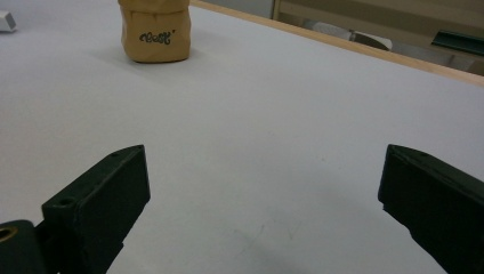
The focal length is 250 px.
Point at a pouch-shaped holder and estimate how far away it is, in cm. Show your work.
Pixel: (156, 24)
Edge pixels: (122, 31), (190, 31)
Span in the image = 190 - 122 = 68 px
Actual span ≈ 7.3 cm
Depth = focal length * actual span / span in the image = 250 * 7.3 / 68 = 26.8 cm
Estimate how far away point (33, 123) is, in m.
0.209
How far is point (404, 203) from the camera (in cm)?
8.2
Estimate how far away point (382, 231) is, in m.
0.159
